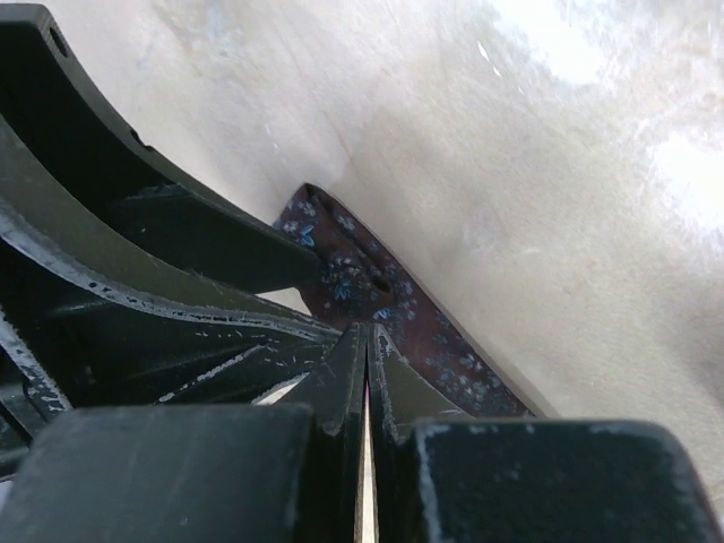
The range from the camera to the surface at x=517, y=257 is 0.174 meters.
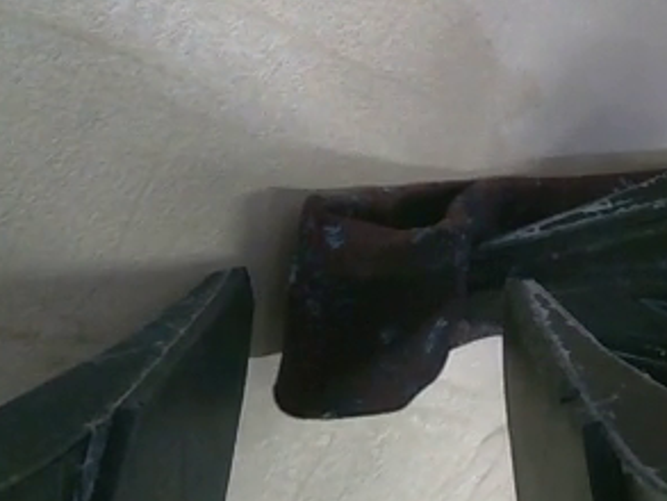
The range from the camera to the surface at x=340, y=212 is 0.155 meters.
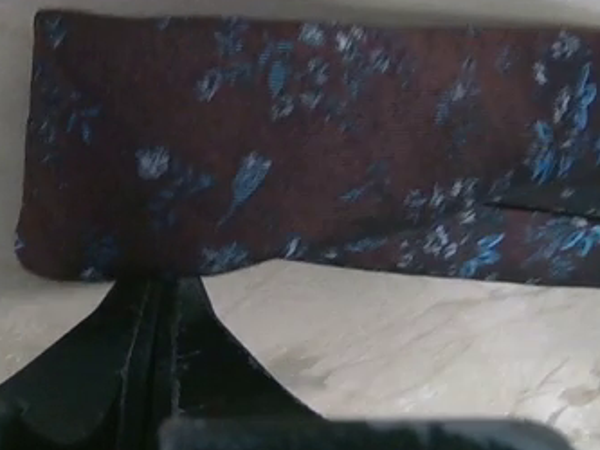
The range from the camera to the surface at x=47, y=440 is 0.040 meters.
